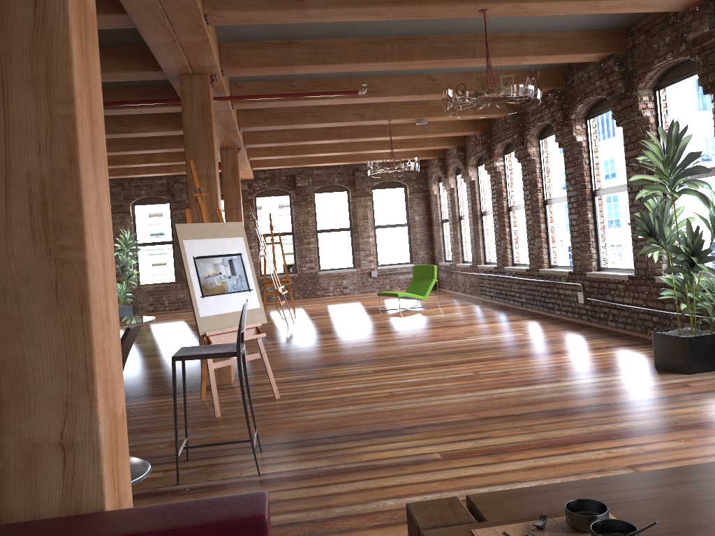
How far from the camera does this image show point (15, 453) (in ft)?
5.61

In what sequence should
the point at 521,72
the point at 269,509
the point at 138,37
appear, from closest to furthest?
the point at 269,509
the point at 521,72
the point at 138,37

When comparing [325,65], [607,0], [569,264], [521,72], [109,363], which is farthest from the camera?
[569,264]

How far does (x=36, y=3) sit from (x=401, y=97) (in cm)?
649

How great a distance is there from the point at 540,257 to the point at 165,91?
591 cm

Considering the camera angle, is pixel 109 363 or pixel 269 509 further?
pixel 109 363

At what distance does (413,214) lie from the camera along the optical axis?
52.0 feet

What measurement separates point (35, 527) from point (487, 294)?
10.9 meters

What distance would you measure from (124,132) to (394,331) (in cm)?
480

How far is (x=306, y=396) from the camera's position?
5.34 metres

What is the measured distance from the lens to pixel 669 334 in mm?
5370

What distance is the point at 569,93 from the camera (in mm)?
8051

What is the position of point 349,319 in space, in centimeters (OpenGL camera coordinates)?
(-14, -139, -1066)

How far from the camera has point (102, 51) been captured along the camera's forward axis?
600 cm

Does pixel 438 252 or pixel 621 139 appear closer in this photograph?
pixel 621 139

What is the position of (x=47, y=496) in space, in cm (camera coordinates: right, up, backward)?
(-86, -72, -172)

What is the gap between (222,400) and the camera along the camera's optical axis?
5.45 metres

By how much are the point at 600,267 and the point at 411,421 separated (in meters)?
4.66

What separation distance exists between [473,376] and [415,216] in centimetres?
1038

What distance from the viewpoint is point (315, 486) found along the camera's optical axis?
3307 millimetres

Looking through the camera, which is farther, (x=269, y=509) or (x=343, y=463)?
(x=343, y=463)

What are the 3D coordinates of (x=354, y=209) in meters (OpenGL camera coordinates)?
(-0.08, 0.77, -15.65)

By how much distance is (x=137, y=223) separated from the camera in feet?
49.5
